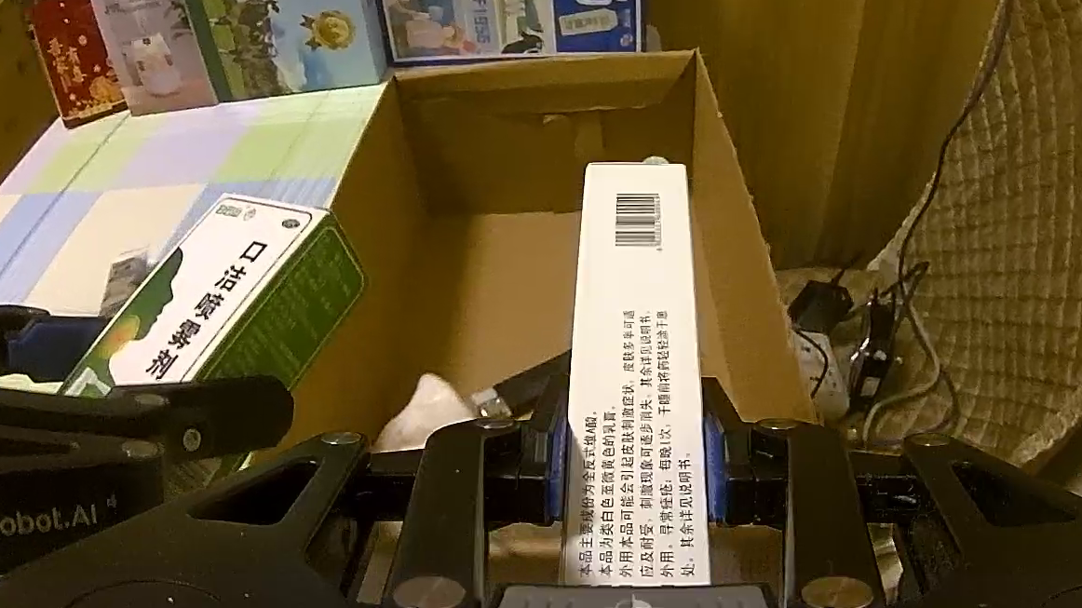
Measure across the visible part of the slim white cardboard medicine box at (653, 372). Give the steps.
Actual size ≈ 2.4 cm
Edges: (569, 374), (700, 372)
Size in the image = √((700 − 569)² + (374 − 372)²) = 131 px
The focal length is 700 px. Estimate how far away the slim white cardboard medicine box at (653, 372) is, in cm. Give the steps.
Depth = focal length × actual size ÷ size in the image = 700 × 2.4 ÷ 131 = 12.8 cm
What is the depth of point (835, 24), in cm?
82.0
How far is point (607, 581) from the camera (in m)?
0.098
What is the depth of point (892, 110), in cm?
90.8
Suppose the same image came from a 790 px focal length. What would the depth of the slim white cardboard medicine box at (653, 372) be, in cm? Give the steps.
Depth = focal length × actual size ÷ size in the image = 790 × 2.4 ÷ 131 = 14.5 cm
